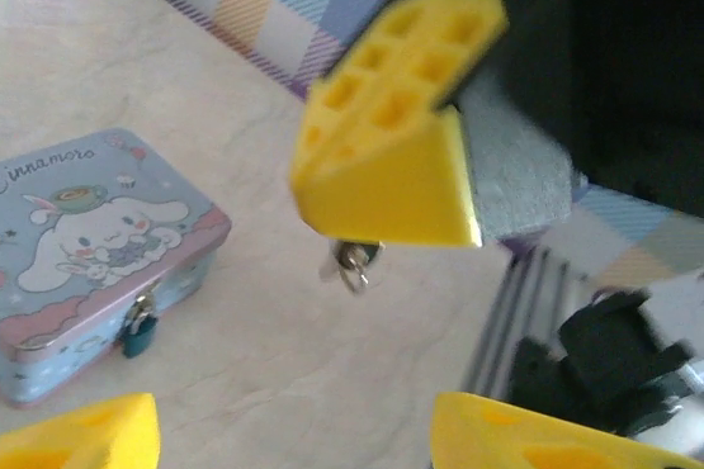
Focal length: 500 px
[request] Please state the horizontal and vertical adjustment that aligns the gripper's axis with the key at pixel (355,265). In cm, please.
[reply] right: 1.7 centimeters / up: 0.5 centimeters
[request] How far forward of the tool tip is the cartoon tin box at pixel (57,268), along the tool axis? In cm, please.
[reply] 18.0 centimeters
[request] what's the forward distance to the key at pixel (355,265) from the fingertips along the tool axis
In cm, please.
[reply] 4.8 centimeters
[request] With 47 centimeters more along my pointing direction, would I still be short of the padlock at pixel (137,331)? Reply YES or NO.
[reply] NO
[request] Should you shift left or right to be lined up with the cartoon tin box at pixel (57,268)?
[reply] left
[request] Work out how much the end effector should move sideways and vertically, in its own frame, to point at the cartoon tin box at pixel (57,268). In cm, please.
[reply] left: 13.5 centimeters / down: 7.2 centimeters
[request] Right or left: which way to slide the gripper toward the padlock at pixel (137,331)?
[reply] left
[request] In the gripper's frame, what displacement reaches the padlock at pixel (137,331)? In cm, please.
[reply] left: 10.2 centimeters / down: 13.3 centimeters / forward: 20.1 centimeters
